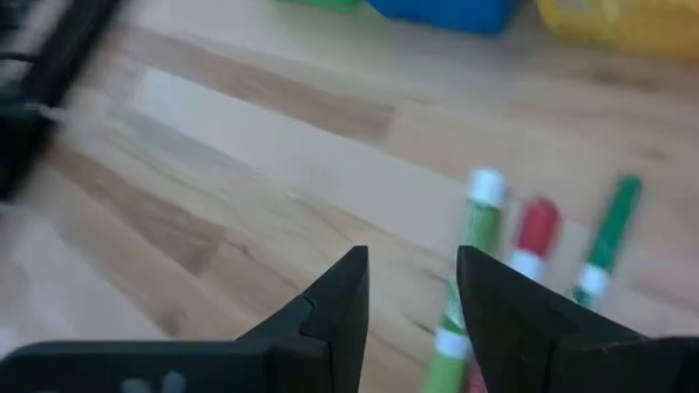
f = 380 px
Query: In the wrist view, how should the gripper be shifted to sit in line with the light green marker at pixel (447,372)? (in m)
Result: Right by 0.022 meters; down by 0.084 meters.
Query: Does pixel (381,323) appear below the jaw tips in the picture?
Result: Yes.
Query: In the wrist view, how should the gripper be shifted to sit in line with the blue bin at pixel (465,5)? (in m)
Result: Right by 0.039 meters; up by 0.080 meters.
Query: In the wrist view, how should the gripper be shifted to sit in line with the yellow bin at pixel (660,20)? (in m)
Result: Right by 0.114 meters; up by 0.069 meters.
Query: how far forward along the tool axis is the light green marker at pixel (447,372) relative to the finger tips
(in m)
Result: 0.040 meters.
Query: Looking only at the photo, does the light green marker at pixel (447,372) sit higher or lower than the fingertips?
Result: Lower.
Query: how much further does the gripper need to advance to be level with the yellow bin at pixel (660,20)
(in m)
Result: 0.087 meters.
